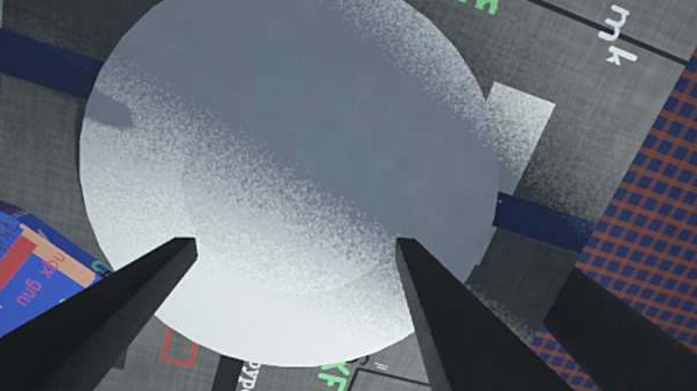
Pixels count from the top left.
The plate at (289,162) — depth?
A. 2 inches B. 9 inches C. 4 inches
B
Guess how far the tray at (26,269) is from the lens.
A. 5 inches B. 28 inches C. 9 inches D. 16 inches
C
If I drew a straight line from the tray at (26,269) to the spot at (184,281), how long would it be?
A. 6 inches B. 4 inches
B
